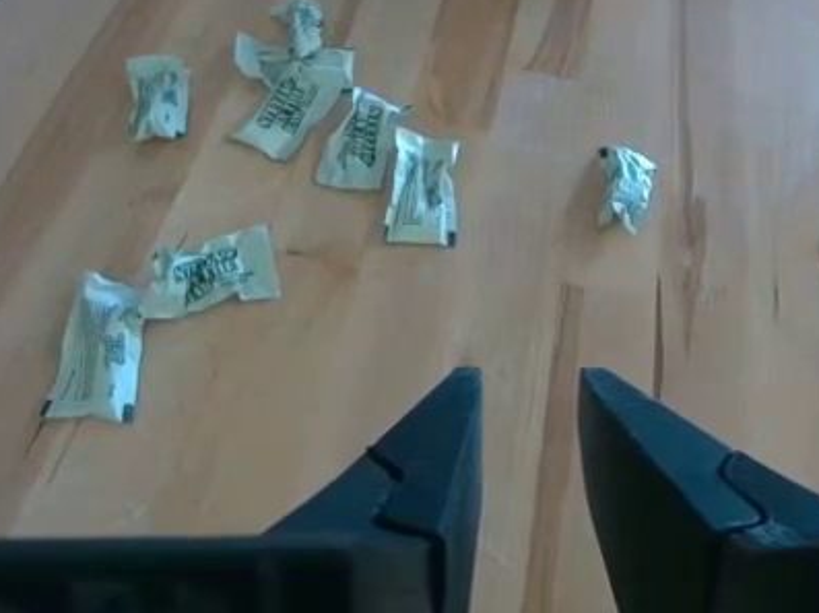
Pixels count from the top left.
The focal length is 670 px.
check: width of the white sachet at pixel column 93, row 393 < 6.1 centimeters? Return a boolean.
True
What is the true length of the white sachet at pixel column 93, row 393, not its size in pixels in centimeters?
5.5 centimeters.
